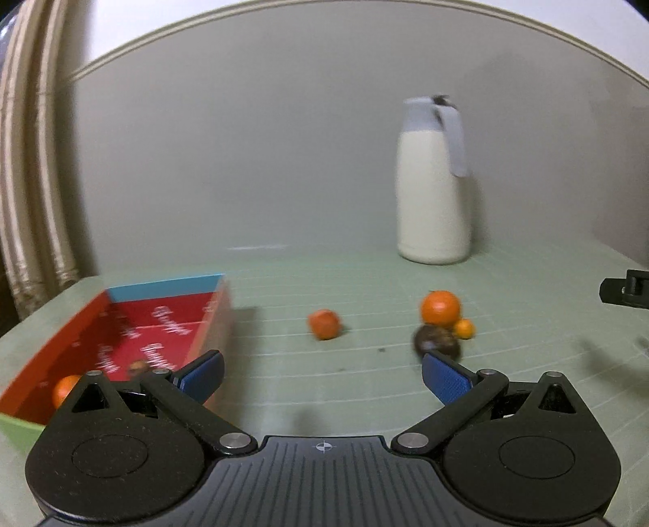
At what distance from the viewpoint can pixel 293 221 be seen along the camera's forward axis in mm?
581

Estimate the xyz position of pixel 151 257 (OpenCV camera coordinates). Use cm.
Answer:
(-39.6, -5.3, 61.4)

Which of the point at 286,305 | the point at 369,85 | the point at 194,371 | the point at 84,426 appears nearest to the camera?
the point at 84,426

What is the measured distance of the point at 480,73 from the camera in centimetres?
45.3

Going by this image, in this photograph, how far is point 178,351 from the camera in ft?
0.936

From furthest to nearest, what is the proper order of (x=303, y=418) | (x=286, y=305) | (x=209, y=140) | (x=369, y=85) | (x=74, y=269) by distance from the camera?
(x=74, y=269), (x=209, y=140), (x=369, y=85), (x=286, y=305), (x=303, y=418)

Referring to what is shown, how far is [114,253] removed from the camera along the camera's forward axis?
614 millimetres

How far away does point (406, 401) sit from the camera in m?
0.207

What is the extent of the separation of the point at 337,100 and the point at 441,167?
0.245 metres

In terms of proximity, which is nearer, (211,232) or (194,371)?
(194,371)

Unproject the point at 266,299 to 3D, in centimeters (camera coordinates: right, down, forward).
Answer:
(-7.6, 2.6, 39.9)

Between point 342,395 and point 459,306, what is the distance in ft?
0.477

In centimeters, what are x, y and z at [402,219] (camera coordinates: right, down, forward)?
(12.8, -9.9, 47.7)

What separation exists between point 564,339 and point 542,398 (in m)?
0.251

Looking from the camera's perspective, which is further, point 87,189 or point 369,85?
point 87,189

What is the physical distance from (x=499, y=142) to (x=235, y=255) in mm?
604

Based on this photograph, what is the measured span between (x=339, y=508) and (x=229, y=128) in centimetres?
61.3

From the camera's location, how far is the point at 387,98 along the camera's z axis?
491 mm

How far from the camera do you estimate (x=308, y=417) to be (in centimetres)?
20.3

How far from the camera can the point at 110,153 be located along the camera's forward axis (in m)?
0.529

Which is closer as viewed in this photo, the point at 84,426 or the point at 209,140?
the point at 84,426

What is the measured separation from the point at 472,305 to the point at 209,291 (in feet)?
1.018

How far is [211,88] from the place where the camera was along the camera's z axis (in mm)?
488
